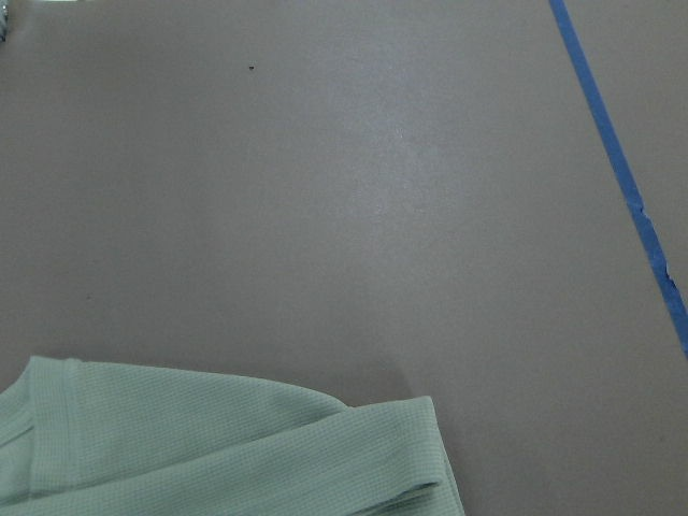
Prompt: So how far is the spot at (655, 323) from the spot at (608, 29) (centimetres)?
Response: ~20.4 cm

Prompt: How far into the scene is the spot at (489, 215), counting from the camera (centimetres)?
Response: ~29.7 cm

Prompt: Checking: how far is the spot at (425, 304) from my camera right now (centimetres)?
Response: ~28.0 cm

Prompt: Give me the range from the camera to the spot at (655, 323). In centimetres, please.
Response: ~27.7 cm

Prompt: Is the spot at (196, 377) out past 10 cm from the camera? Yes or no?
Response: yes

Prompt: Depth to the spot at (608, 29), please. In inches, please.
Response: ~13.4 in

